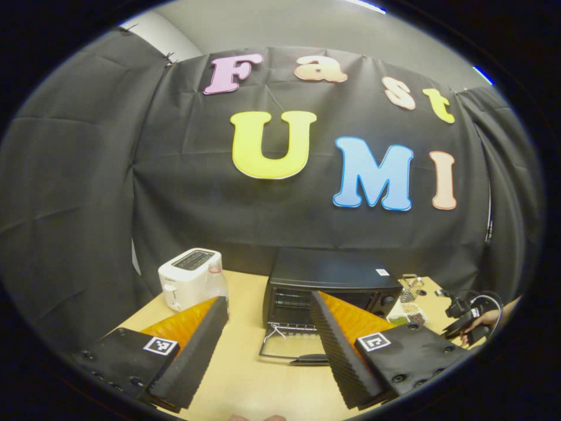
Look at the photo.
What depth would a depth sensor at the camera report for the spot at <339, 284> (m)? 0.393 meters
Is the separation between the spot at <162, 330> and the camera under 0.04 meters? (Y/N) N
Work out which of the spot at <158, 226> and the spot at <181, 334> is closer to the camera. the spot at <181, 334>
